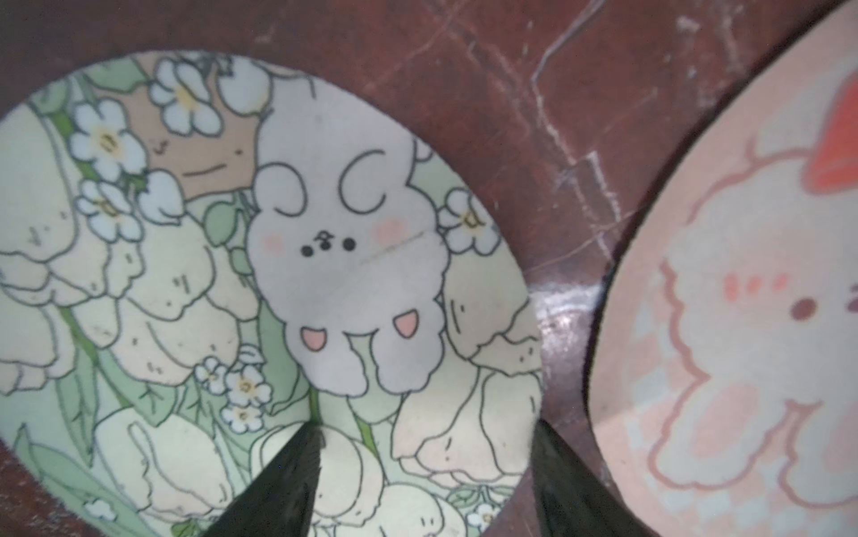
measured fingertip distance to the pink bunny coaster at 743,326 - 9 cm
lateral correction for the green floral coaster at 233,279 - left
